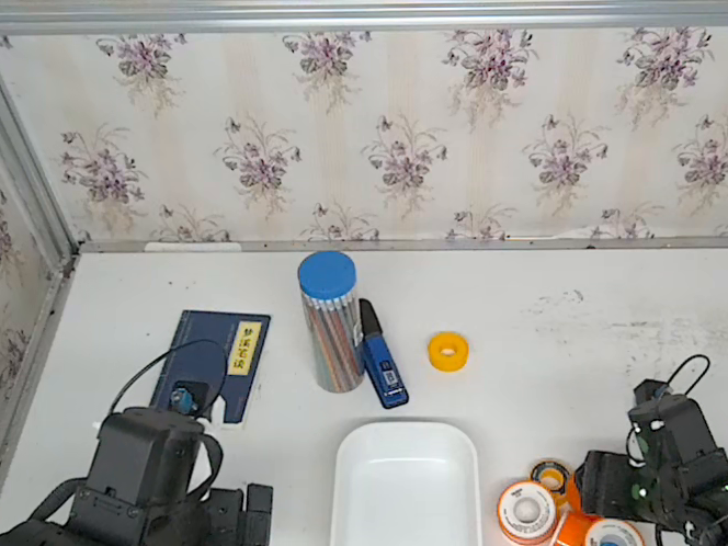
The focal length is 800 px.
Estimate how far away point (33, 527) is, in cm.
49.2
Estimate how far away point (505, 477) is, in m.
0.976
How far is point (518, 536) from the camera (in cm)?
90.8
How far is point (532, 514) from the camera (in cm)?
93.4
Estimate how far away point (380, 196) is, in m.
1.216
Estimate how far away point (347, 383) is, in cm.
105.1
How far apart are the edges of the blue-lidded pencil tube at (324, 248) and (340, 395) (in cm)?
21.3
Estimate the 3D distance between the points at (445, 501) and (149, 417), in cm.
47.9
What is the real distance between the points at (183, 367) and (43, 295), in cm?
31.4
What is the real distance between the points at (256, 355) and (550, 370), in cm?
40.1
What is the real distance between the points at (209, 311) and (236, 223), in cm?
16.1
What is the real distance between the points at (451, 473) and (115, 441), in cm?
51.2
